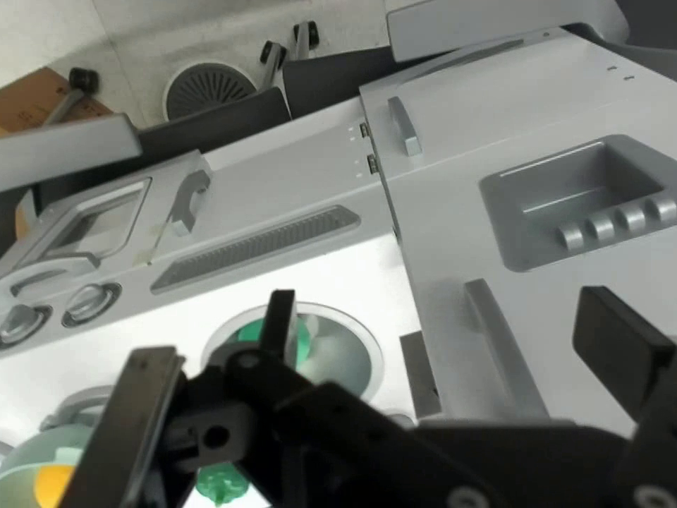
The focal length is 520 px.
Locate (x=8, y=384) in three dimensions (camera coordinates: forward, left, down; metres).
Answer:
(0.452, 0.286, 0.113)

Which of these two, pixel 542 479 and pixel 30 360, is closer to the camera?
pixel 542 479

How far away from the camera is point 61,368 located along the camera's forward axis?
444mm

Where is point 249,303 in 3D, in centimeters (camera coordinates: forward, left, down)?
(41.6, 7.2, 4.0)

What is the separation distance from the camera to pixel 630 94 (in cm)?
44.2

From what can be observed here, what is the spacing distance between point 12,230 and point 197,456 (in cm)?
69.8

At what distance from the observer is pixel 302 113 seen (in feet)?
2.50

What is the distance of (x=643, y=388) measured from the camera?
0.13 m

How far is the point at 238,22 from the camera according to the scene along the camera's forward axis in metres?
1.13

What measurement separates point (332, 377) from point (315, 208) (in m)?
0.16

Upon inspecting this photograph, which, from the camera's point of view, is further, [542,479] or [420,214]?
[420,214]

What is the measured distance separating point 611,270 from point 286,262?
0.745ft

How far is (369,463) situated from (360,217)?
13.93 inches

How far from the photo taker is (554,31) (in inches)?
22.66

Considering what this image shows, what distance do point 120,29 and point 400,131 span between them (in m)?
0.90

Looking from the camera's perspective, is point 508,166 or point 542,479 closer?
point 542,479

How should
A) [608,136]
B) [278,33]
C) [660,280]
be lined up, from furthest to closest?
[278,33], [608,136], [660,280]

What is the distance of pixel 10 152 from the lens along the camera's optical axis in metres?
0.58

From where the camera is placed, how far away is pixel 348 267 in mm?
402

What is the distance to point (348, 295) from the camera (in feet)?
1.37

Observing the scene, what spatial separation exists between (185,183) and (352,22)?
0.74 metres

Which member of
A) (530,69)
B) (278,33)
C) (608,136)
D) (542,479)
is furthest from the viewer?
(278,33)

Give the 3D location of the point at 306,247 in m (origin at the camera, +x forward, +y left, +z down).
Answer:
(0.420, 0.026, -0.005)
